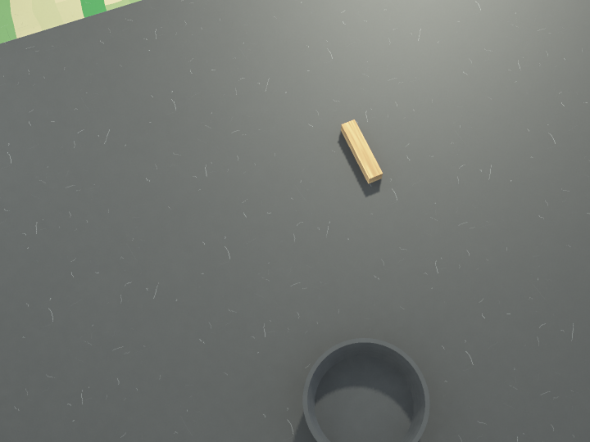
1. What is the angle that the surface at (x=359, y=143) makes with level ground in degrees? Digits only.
0
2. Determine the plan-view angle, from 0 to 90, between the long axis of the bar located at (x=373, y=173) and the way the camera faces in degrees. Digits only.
22
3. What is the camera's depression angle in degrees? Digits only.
69
